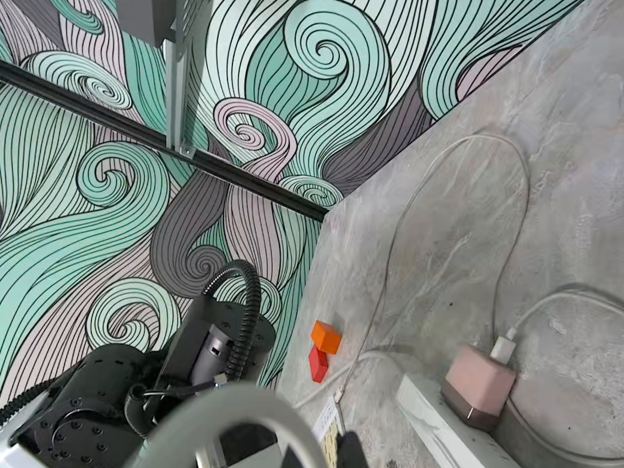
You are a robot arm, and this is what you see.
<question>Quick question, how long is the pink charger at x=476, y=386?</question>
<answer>0.065 metres.</answer>
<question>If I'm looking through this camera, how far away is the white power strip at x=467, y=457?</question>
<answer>0.234 metres.</answer>
